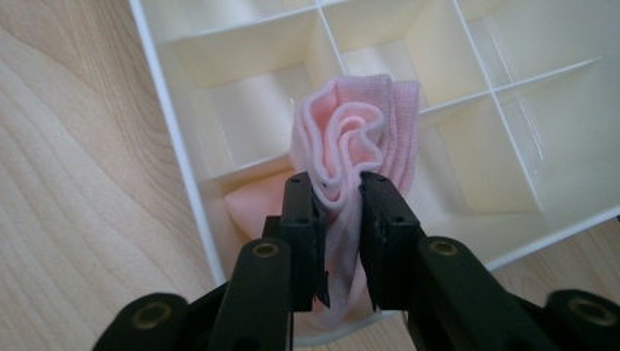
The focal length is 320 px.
Operator: In terms of distance to the camera, which is greater: the spot at pixel x=312, y=37 or the spot at pixel x=493, y=290?
Robot: The spot at pixel x=312, y=37
Operator: The spot at pixel x=35, y=51 — depth, in mm?
Robot: 164 millimetres
Operator: The spot at pixel x=179, y=186 — depth, in mm?
Robot: 165 millimetres
